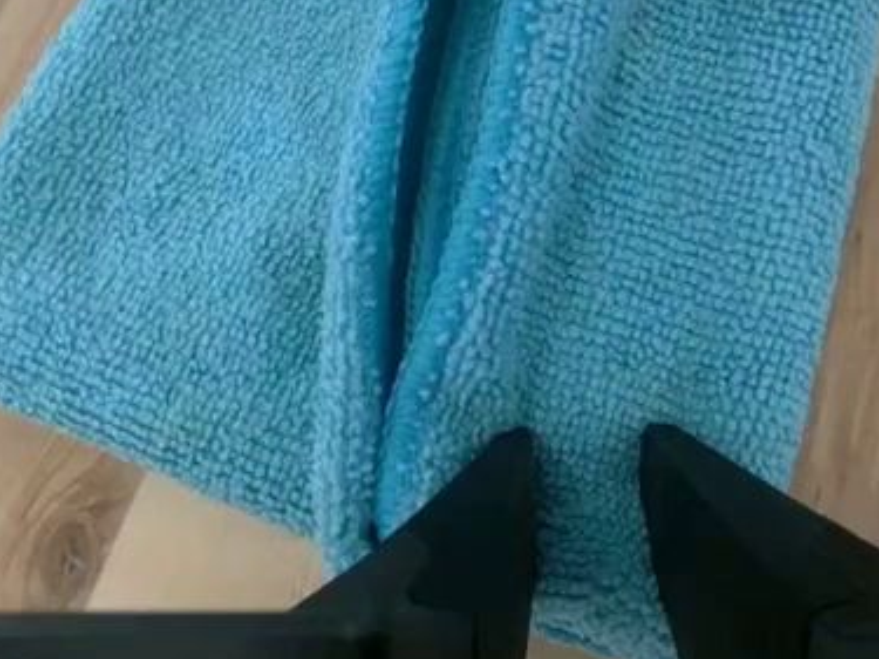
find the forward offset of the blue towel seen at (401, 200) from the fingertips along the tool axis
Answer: around 0.017 meters
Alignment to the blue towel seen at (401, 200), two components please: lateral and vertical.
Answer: 0.027 meters to the left and 0.035 meters up
